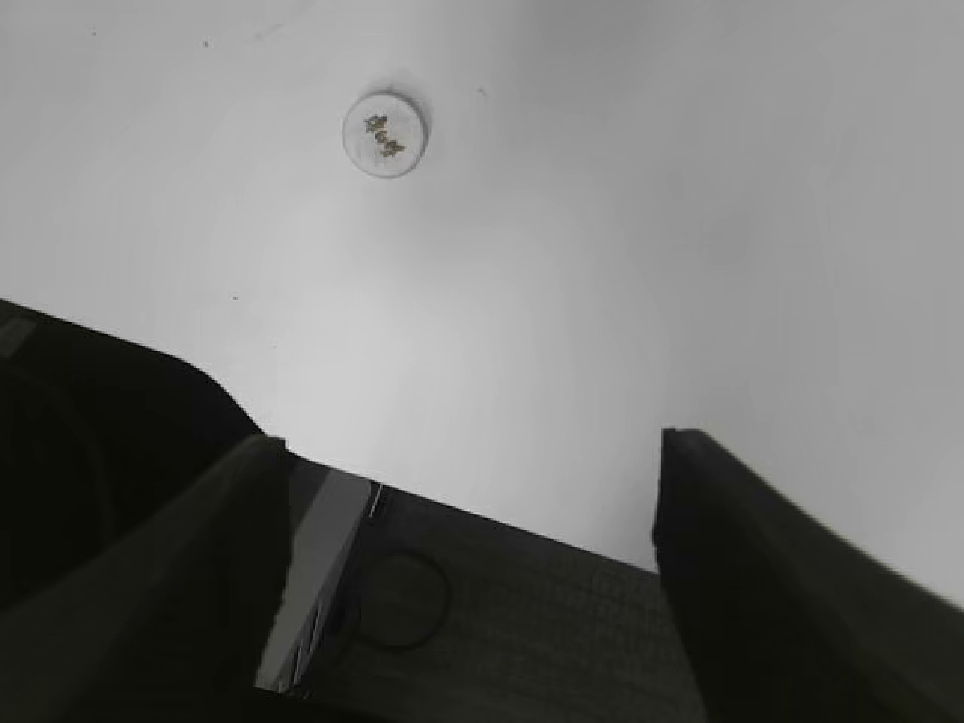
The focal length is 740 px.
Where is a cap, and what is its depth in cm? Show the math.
Location: (386, 136)
Opposite edges: (354, 104), (415, 165)
Apparent size = sqrt((415 - 354)^2 + (165 - 104)^2) = 86 px
Real size: about 2.9 cm
Depth = focal length * real size / apparent size = 740 * 2.9 / 86 = 25.0 cm
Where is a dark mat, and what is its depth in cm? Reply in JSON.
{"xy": [573, 618], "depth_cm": 119.0}
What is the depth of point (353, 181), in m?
0.27
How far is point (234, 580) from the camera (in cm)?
9.5
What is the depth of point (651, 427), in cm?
29.8
